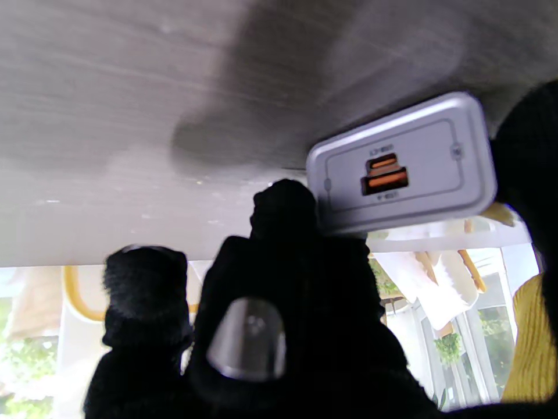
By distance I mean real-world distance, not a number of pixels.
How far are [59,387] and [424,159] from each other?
1.399 ft

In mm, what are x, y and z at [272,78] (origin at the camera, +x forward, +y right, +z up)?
(66, -1, 27)

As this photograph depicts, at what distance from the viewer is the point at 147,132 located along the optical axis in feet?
0.269

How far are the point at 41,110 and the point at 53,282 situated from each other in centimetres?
38.2

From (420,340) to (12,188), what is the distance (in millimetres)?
771

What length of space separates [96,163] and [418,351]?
0.758 m

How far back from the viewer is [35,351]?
0.332 m

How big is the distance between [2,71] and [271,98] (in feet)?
0.170

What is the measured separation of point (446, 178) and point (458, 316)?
91.3cm

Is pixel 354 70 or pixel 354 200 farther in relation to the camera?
pixel 354 200

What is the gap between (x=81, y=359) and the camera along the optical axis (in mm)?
351

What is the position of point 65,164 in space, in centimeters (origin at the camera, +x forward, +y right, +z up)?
(9.5, -6.6, 1.4)

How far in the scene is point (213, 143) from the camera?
3.65 inches

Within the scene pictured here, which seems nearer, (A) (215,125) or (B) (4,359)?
(A) (215,125)

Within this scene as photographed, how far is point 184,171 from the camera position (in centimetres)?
11.3

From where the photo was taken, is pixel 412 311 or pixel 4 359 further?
pixel 412 311

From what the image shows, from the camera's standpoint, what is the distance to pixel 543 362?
154 millimetres

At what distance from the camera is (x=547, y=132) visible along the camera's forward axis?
0.214ft

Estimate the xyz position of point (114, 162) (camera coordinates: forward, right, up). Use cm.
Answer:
(9.8, -5.2, 1.5)

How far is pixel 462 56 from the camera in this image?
6.7 cm

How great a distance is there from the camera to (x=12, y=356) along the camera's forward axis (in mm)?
321

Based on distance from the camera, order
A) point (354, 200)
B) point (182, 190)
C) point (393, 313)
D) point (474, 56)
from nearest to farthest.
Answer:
point (474, 56) → point (354, 200) → point (182, 190) → point (393, 313)

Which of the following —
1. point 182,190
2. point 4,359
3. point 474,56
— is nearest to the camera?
point 474,56
